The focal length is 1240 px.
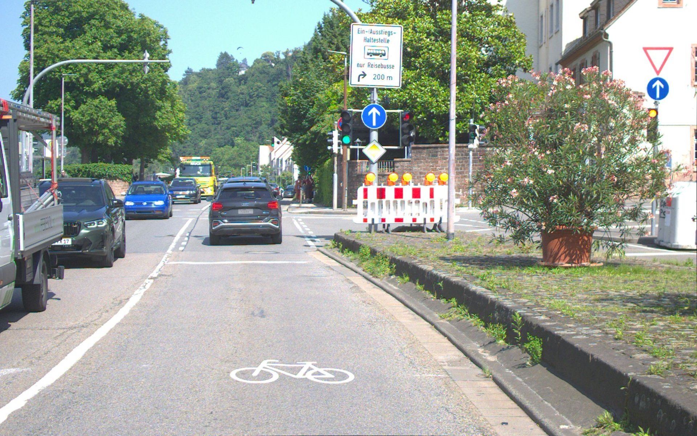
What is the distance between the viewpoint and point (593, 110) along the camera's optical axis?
17.1 metres

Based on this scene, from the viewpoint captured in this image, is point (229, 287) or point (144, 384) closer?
point (144, 384)

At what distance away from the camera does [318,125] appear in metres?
69.5

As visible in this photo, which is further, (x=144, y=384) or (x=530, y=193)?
(x=530, y=193)

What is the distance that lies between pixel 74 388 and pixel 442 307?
250 inches

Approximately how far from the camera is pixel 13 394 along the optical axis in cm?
900

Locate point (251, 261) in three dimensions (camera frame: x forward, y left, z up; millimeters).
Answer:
(23689, 1805, -894)

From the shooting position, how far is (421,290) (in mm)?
17028

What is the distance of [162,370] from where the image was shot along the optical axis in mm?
10459

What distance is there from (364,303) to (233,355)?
16.7 ft

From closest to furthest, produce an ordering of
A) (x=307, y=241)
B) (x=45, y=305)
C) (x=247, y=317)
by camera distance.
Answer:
(x=247, y=317) < (x=45, y=305) < (x=307, y=241)

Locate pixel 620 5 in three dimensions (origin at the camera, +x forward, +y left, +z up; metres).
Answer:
(52.04, -11.48, 8.62)

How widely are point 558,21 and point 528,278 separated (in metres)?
51.6

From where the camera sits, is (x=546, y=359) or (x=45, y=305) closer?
(x=546, y=359)

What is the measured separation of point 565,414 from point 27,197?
25.2 ft

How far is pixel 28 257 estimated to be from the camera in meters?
13.9

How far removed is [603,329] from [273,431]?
2902 mm

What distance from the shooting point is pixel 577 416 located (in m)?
7.88

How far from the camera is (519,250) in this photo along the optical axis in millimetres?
20186

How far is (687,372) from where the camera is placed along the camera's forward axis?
723cm

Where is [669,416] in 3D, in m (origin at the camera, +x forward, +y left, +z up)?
(6.49, -1.69, -1.05)

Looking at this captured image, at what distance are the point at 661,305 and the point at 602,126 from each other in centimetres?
484

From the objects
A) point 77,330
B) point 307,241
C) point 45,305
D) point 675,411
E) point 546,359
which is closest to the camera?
point 675,411
